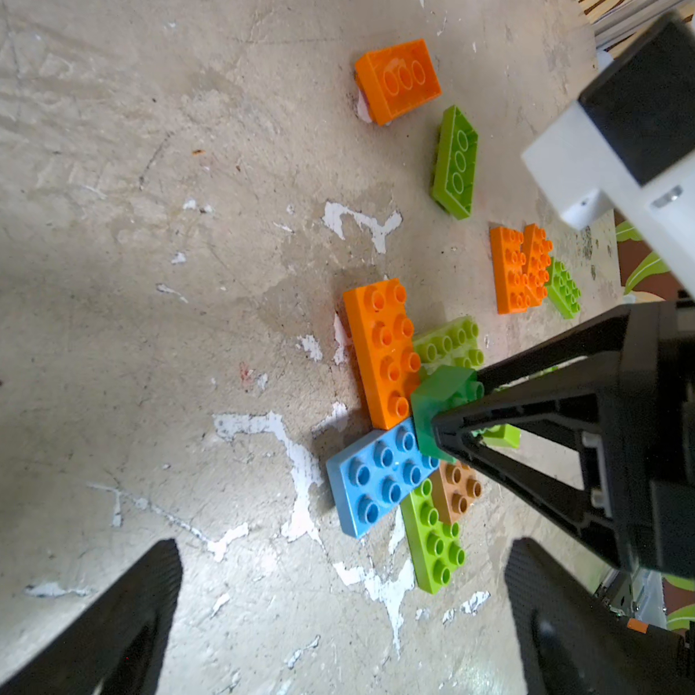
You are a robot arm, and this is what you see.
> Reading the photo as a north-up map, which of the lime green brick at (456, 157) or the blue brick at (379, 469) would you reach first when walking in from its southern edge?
The blue brick.
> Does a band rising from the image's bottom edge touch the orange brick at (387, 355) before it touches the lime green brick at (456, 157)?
Yes.
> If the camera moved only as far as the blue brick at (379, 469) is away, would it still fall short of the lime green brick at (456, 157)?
Yes.
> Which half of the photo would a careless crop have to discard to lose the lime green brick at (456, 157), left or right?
Right.
